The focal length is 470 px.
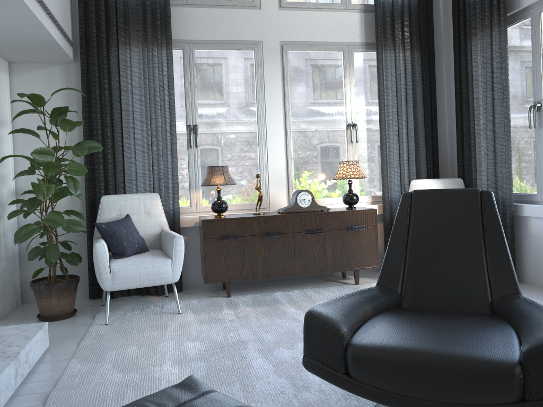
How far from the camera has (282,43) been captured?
13.5ft

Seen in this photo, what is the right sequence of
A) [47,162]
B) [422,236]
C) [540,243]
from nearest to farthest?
[422,236] < [47,162] < [540,243]

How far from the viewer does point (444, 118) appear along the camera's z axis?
14.6ft

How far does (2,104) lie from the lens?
3.49m

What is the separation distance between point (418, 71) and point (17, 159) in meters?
3.47

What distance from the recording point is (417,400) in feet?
4.65

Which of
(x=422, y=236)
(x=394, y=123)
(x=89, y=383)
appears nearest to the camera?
(x=422, y=236)

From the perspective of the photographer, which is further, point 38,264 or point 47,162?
point 38,264

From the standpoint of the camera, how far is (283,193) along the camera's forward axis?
4123mm

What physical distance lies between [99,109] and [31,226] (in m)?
1.11

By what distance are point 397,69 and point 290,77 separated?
3.14 feet

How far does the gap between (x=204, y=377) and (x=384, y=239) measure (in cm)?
246

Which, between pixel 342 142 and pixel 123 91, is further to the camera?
pixel 342 142

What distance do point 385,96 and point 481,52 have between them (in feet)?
2.74

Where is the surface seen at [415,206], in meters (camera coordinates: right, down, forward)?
(0.63, 0.10, 2.05)

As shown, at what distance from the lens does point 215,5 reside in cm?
398

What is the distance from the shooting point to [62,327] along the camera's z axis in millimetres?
3024

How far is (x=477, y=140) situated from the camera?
395 cm

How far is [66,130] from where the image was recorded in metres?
3.06

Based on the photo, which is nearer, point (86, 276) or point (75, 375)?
point (75, 375)

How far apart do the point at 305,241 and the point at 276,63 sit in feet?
5.20

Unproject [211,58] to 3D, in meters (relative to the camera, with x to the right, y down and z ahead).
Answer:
(-0.51, -1.08, 4.01)

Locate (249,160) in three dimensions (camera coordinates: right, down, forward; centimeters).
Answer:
(-19, -21, 408)
